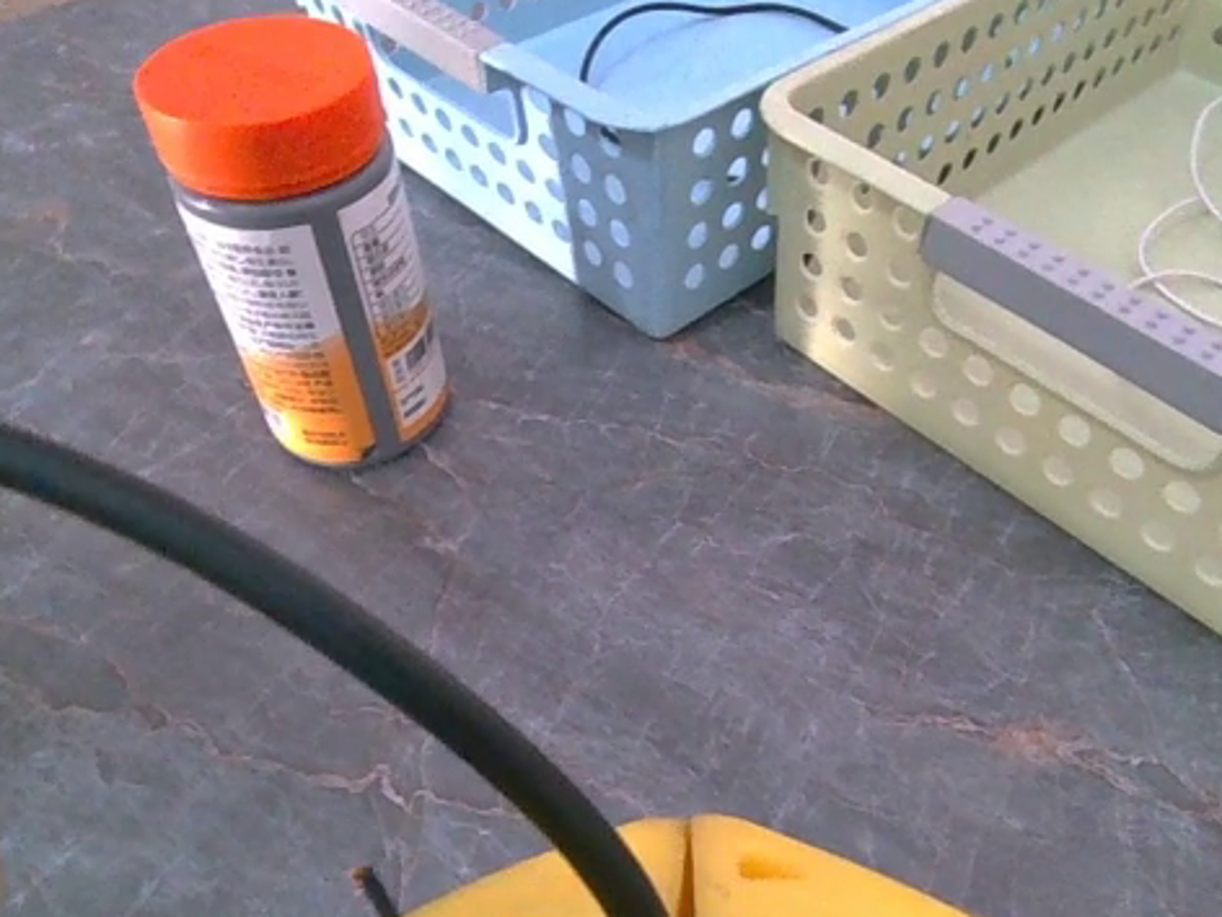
Would turning the camera to the left make the small bottle at (260, 107) drift toward the edge of the frame?
no
To drag the green basket at (979, 159) toward the centre of the photo, which way should it be pulled, right or left?
left
Laying a cloth over one half of the frame, right or left, which half leaves the part of the green basket at (979, 159) covered?
right
